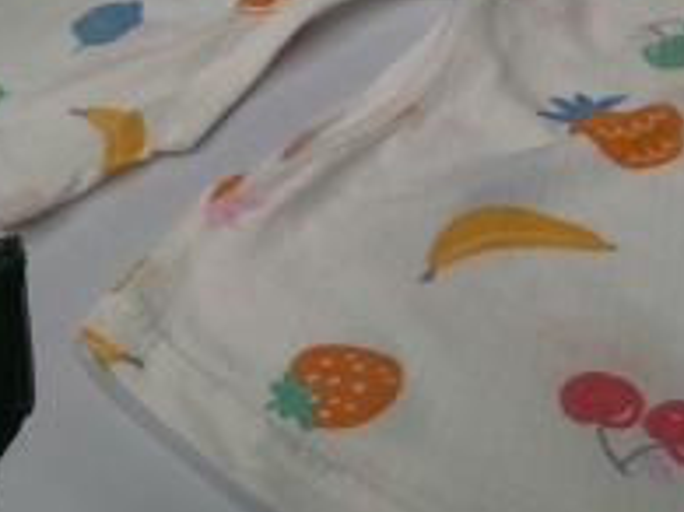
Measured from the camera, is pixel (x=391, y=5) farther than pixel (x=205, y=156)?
yes
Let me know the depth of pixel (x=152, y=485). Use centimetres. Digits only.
16.9
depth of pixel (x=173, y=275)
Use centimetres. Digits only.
20.1
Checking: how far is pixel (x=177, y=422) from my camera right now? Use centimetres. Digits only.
17.4
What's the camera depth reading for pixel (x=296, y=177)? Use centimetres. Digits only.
21.0
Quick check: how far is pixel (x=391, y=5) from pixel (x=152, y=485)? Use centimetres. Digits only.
18.5
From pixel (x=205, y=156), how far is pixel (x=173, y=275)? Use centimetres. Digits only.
5.0
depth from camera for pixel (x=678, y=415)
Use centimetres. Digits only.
16.1
